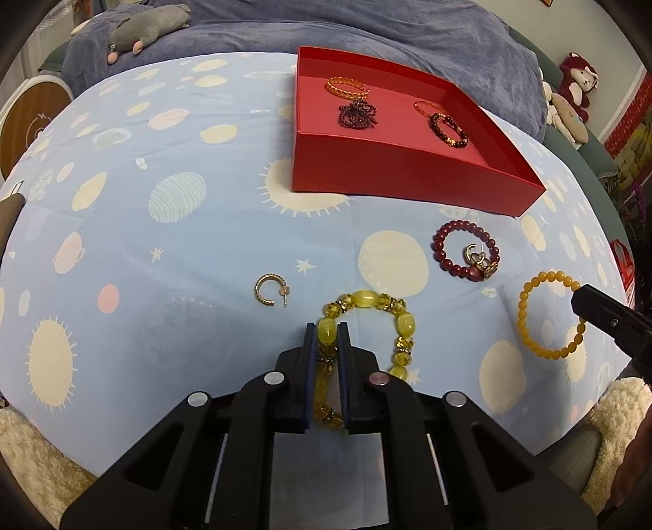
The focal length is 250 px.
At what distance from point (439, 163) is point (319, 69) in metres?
0.245

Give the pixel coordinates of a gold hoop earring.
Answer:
(266, 289)

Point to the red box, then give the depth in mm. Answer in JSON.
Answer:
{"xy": [407, 179], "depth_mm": 163}

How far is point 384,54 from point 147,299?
3.142ft

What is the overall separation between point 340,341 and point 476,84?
1.152 metres

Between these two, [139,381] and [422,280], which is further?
[422,280]

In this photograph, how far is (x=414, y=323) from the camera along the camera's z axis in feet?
0.451

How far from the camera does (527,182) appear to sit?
161 millimetres

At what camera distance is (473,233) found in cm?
18.5

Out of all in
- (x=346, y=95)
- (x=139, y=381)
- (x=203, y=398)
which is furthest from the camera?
(x=346, y=95)

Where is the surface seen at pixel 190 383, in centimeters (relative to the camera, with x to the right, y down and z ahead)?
(-6.8, 5.9, 10.2)

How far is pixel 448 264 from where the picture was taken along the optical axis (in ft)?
0.523

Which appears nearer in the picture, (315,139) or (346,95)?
(315,139)

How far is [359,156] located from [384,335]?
0.349ft

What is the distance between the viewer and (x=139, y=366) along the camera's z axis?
9.9cm

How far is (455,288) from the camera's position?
0.513 feet

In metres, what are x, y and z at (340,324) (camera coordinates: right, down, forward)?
(0.007, 0.029, 0.120)

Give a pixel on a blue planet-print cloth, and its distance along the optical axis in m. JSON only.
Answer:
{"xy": [163, 245], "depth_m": 0.133}

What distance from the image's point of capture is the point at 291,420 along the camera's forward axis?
0.212ft

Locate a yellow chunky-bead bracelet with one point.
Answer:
(401, 322)

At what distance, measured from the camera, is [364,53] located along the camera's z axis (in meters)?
0.614
